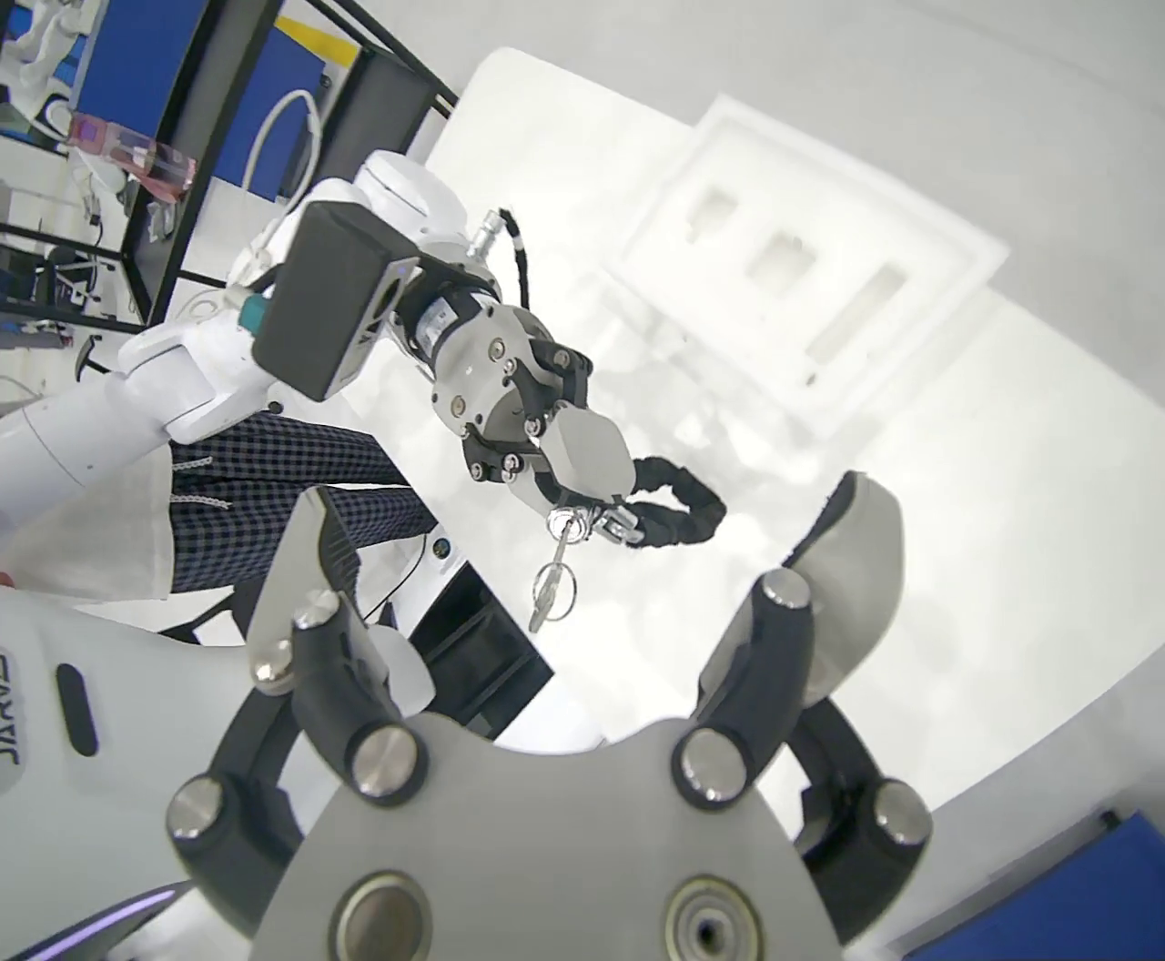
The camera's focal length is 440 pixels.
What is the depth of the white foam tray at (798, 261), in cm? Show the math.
True size ~ 20.5 cm
Edges: (723, 359), (870, 167)
Apparent size = sqrt((870 - 723)**2 + (359 - 167)**2) = 242 px
Depth = focal length * true size / apparent size = 440 * 20.5 / 242 = 37.3 cm
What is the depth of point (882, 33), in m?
0.884
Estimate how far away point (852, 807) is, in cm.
6.6
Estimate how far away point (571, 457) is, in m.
0.185
